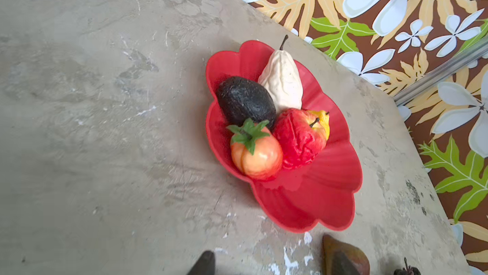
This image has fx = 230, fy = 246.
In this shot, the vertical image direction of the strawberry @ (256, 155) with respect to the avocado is down.
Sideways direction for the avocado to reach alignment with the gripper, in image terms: right.
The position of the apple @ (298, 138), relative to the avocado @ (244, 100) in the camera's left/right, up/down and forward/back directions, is 6.1 cm right, 4.0 cm down and 1.6 cm forward.
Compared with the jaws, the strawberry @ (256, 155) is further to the left in the image.
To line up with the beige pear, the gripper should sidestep right.
